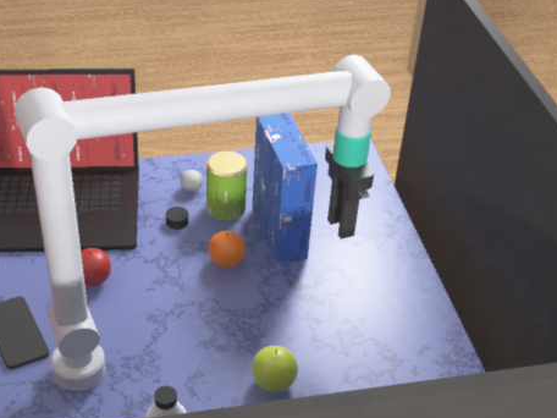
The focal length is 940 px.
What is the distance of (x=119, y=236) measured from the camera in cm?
166.3

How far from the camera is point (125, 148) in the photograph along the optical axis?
1790mm

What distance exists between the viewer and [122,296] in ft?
5.139

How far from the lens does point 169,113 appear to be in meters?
1.180

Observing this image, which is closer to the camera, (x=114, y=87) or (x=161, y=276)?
(x=161, y=276)

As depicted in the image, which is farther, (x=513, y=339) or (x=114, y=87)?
(x=114, y=87)

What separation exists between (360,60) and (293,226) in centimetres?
38.2

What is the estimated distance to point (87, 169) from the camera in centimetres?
180.2

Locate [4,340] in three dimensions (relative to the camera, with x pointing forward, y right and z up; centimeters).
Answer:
(146.6, -43.4, -20.8)

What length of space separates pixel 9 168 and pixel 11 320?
1.295 ft

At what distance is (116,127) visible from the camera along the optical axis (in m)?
1.158

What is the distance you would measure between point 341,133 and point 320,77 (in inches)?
4.26

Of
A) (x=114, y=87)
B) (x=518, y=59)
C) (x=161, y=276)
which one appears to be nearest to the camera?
(x=518, y=59)

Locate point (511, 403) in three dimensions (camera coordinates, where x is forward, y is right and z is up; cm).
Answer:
(97.5, 24.2, -20.2)

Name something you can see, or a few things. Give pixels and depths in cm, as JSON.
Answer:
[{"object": "phone", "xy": [16, 333], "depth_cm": 147.9}, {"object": "cylinder", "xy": [177, 218], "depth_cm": 169.8}, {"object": "ball", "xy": [191, 181], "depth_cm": 175.9}, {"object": "box", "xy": [283, 187], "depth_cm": 153.7}]

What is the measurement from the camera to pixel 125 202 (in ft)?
5.698

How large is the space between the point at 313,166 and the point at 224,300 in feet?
0.886

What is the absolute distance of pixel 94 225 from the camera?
1682 mm
